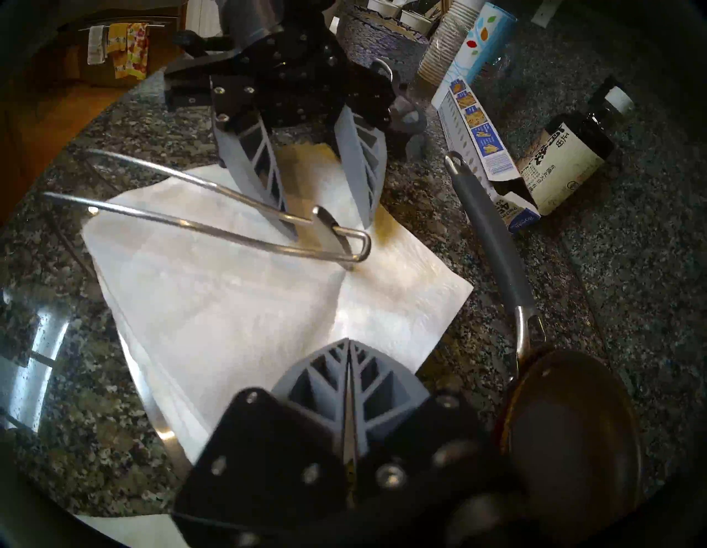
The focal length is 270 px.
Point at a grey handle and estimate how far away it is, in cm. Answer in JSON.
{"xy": [501, 253], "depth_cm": 19.7}
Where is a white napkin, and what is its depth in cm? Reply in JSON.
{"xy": [214, 316], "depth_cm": 11.0}
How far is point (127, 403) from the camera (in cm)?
11.9
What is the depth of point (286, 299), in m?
0.127
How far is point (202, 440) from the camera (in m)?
0.086
